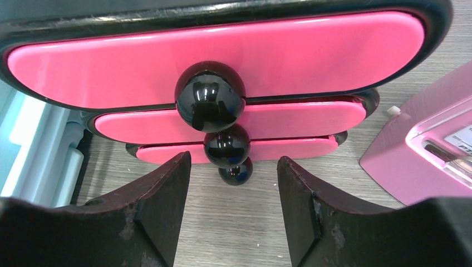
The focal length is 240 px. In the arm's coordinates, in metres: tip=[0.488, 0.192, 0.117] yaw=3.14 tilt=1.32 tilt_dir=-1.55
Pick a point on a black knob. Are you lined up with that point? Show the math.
Black knob: at (226, 144)
Spot straight below the gripper: (232, 161)
Offset right in the image ≈ -0.004 m
Offset up in the image ≈ 0.010 m
Image right, in the arm's axes = (cos(yaw), sin(yaw)) = (cos(3.14), sin(3.14)) = (-1.000, 0.002)
Image up, in the arm's axes = (-sin(yaw), cos(yaw)) = (-0.002, -1.000)
Move = offset right × image right + offset up × image up = -0.004 × (-1.000, 0.002) + 0.010 × (-0.002, -1.000) = (0.004, -0.010) m
New position = tip + move = (0.488, 0.192) + (0.004, -0.010) = (0.492, 0.182) m
Length of the move = √(0.004² + (-0.010)²) = 0.011 m
Lined up (within 0.02 m)? 0.011 < 0.02, so yes
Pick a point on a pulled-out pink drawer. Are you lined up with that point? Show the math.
Pulled-out pink drawer: at (305, 118)
Spot straight below the gripper: (232, 161)
Offset right in the image ≈ 0.046 m
Offset up in the image ≈ 0.026 m
Image right, in the arm's axes = (cos(yaw), sin(yaw)) = (cos(3.14), sin(3.14)) = (-1.000, 0.002)
Image up, in the arm's axes = (-sin(yaw), cos(yaw)) = (-0.002, -1.000)
Move = offset right × image right + offset up × image up = 0.046 × (-1.000, 0.002) + 0.026 × (-0.002, -1.000) = (-0.046, -0.026) m
New position = tip + move = (0.488, 0.192) + (-0.046, -0.026) = (0.442, 0.166) m
Length of the move = √((-0.046)² + (-0.026)²) = 0.053 m
Lined up (within 0.02 m)? 0.053 ≥ 0.02, so no
